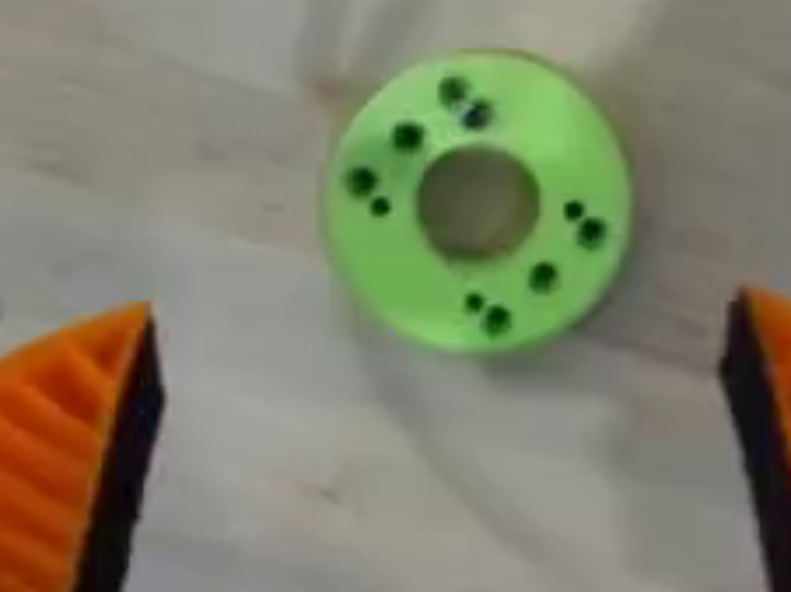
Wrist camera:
Operator: Would a ruler show the green disc as wider than 4 centimetres? Write 1 for yes and 0 for no.
Robot: 1
Operator: What's the depth of the green disc in this frame in centimetres?
Robot: 39.3
